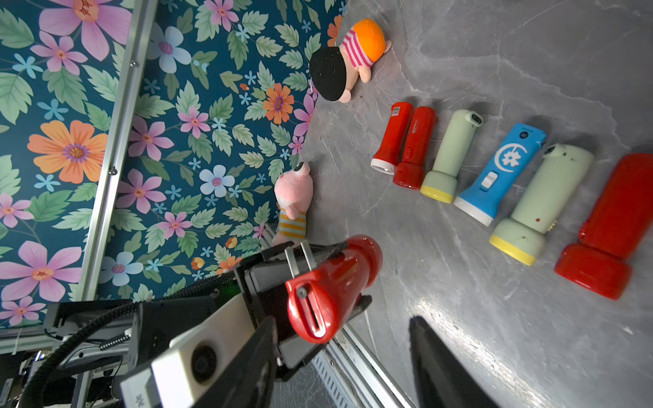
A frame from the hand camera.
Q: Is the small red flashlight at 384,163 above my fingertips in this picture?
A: Yes.
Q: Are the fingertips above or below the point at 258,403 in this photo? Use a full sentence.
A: The fingertips appear above the point at 258,403 in the photo.
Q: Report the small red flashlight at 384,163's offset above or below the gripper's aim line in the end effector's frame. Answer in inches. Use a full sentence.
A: For the arm to point straight at the small red flashlight at 384,163, its up/down shift in the gripper's frame is 1.4 in down.
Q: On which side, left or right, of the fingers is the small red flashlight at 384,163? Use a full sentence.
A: In the photo, the small red flashlight at 384,163 is found to the right of the gripper.
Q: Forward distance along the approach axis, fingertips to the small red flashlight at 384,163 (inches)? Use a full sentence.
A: The fingertips would draw level with the small red flashlight at 384,163 after a forward move of 12.1 in.
